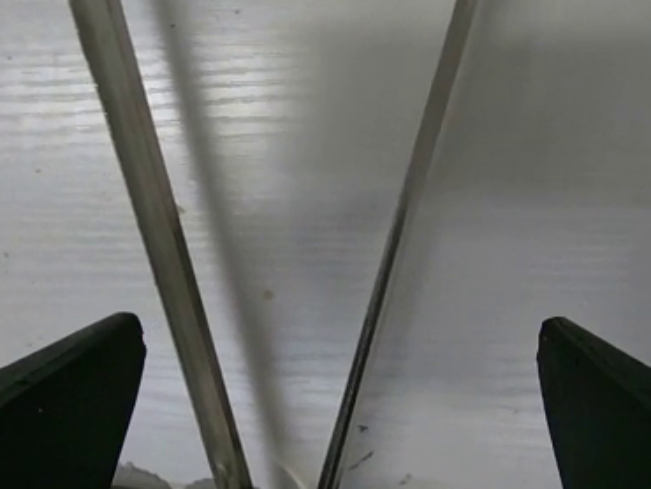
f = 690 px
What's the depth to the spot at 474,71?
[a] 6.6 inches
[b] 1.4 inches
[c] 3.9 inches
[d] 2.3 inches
[a]
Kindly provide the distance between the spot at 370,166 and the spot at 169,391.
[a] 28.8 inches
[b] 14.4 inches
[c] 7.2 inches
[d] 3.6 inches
[d]
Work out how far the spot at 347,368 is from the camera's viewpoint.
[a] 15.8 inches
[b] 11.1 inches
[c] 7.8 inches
[c]
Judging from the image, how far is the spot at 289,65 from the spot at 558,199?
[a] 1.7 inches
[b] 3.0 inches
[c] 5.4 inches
[b]
